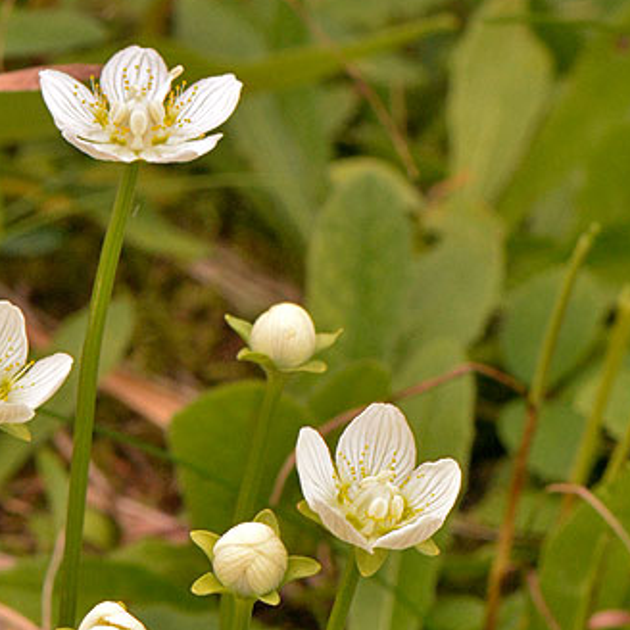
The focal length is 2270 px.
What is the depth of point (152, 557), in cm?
42.1
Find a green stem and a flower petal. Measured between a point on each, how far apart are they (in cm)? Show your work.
Green stem: at (72, 577), depth ≈ 27.5 cm
Flower petal: at (425, 504), depth ≈ 27.1 cm
Gap in the image plane ≈ 4.3 cm
Depth gap = 27.5 - 27.1 = 0.4 cm
Distance = √(gap in the image plane² + depth gap²) = √(4.3² + 0.4²) = 4.3 cm
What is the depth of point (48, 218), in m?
0.476
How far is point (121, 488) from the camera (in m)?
0.466
